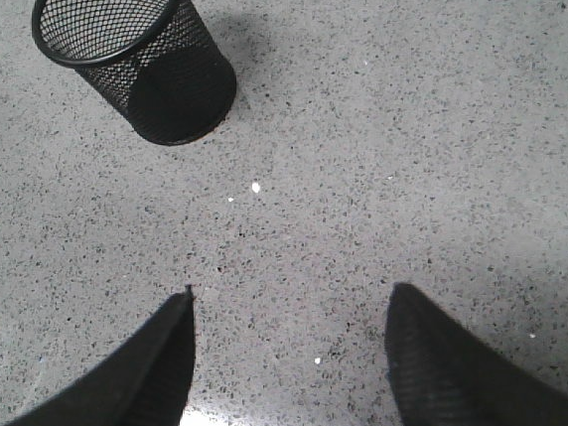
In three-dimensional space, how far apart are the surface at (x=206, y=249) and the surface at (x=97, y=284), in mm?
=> Close to 73 mm.
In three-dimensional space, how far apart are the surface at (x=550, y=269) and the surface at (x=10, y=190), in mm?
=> Close to 351 mm.
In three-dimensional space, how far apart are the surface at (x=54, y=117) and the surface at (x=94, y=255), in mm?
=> Close to 123 mm.
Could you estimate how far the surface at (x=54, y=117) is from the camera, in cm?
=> The camera is 37 cm from the surface at (x=54, y=117).
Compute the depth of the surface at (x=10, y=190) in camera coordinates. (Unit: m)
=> It's roughly 0.35 m from the lens.
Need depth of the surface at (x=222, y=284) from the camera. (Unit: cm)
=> Roughly 29 cm from the viewpoint.
